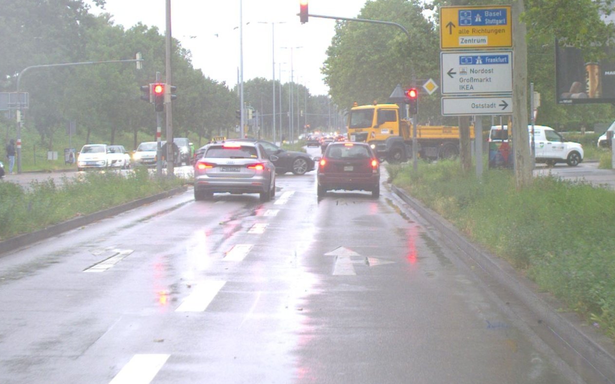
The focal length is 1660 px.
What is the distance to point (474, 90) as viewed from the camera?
146ft

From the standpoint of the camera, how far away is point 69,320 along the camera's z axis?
45.0 feet

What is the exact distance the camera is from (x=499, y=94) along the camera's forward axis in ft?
146

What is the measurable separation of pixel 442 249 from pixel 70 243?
22.0 meters

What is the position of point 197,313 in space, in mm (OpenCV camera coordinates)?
(-965, 1063, 14689)

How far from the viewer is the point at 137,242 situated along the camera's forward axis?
2382 cm

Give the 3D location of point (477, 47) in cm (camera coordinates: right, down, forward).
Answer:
(455, -386, 4448)

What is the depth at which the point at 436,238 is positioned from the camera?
5487 centimetres

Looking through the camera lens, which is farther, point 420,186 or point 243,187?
point 420,186

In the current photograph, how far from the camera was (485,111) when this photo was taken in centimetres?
4445

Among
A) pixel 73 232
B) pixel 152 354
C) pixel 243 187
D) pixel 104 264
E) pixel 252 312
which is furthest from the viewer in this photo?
pixel 243 187

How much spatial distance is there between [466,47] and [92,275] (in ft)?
90.5

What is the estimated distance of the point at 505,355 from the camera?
1758 inches

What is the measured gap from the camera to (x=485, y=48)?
44414 millimetres

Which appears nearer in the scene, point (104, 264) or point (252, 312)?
point (252, 312)

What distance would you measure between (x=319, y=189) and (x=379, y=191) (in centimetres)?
161

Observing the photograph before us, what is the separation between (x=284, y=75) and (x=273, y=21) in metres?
1.45

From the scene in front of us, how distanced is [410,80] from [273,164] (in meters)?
6.23

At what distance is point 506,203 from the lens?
24387 millimetres

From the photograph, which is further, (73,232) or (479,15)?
(479,15)

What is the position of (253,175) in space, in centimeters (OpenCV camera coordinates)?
(-130, -40, 4011)

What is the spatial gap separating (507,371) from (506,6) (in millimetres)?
9748

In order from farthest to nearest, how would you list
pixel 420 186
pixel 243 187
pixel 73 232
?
1. pixel 420 186
2. pixel 243 187
3. pixel 73 232
